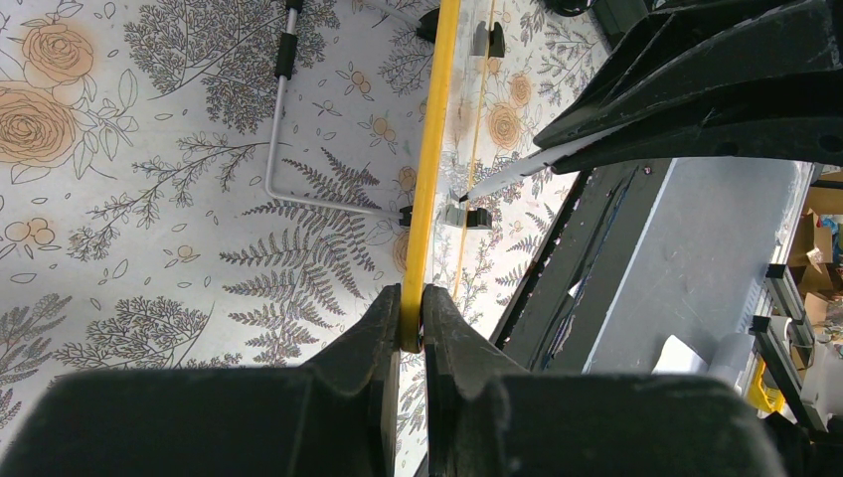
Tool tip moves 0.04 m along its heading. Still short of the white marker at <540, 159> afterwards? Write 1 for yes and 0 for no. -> 1
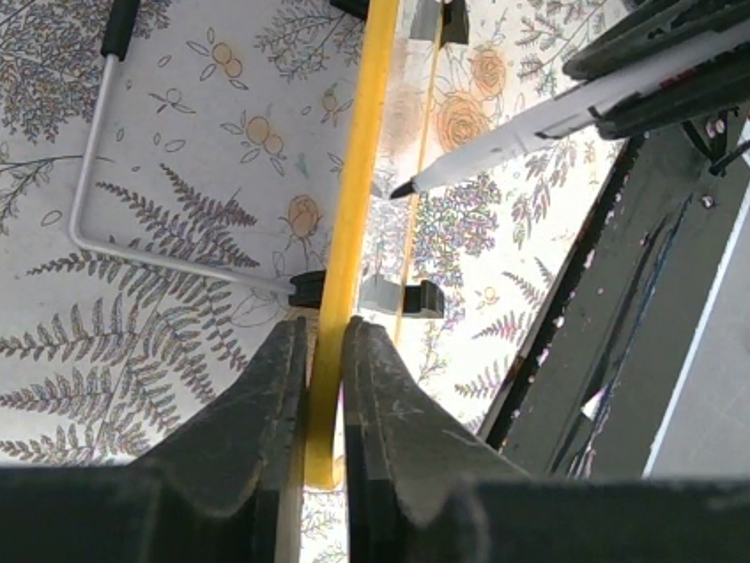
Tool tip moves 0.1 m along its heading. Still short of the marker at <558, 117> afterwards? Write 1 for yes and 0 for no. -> 0
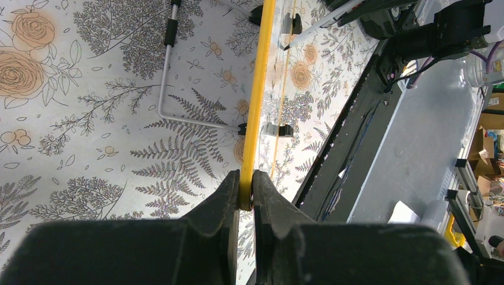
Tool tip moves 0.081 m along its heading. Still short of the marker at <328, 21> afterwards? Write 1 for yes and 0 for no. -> 1
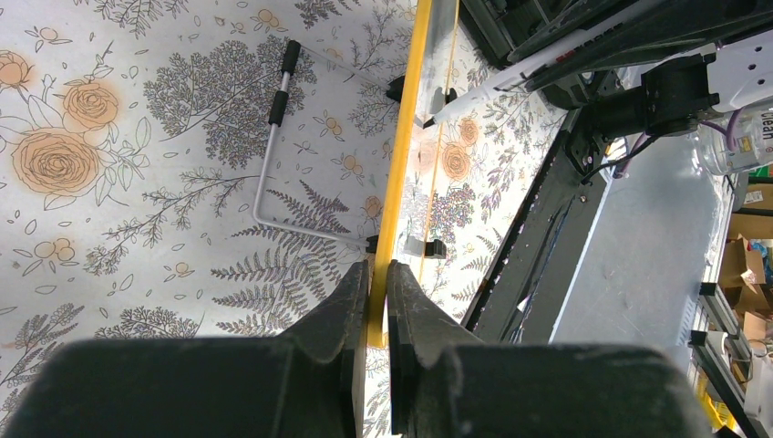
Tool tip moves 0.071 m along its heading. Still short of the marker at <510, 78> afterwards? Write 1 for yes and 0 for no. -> 1
